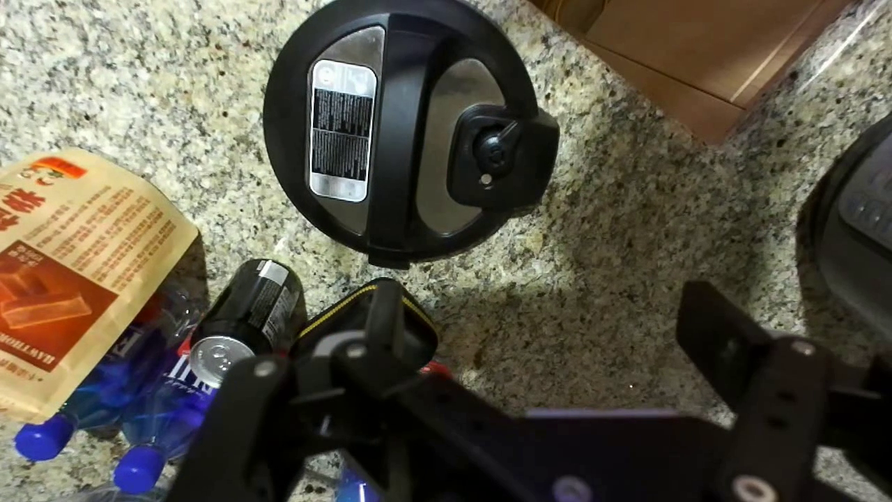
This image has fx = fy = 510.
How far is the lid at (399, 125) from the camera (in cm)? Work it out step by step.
Actual span ≈ 21.6 cm
Endpoints: (292, 201), (513, 46)
Apparent span = √((513 - 292)² + (201 - 46)²) = 270 px
Distance from the camera = focal length · actual span / apparent span = 510 · 21.6 / 270 = 40.8 cm
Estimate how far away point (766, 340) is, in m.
0.126
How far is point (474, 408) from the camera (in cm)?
8.9
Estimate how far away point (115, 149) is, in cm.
44.4
